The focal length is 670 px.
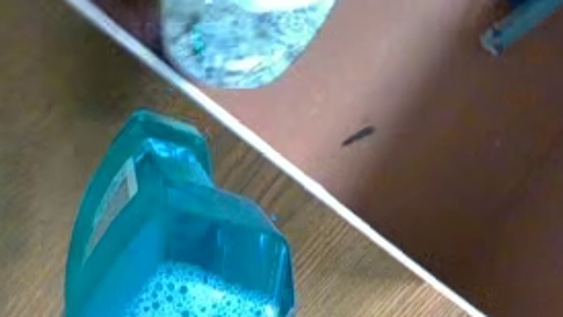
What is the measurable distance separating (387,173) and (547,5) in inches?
3.47

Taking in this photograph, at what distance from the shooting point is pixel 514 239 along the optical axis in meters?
0.282

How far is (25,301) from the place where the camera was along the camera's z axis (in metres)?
0.272

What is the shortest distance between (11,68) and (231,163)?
98mm

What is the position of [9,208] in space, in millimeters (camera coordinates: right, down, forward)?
(-114, 21, 265)

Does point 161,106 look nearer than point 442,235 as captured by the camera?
Yes

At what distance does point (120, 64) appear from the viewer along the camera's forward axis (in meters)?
0.267

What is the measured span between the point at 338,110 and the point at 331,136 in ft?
0.037

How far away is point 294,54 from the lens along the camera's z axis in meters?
0.177

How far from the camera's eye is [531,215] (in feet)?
0.935

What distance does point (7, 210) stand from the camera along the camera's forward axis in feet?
0.869

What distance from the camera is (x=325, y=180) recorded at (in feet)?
0.945

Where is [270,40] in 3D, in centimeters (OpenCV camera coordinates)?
(-0.4, -3.0, 17.3)

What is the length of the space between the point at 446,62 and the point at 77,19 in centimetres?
15.3

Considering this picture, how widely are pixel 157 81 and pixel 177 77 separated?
94 millimetres

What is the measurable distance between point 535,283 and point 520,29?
10.2 cm

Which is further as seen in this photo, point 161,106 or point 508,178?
point 508,178

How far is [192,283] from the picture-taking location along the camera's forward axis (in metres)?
0.109

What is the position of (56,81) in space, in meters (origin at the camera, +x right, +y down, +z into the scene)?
(-0.091, -0.031, 0.262)

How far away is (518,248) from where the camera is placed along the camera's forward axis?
0.277m
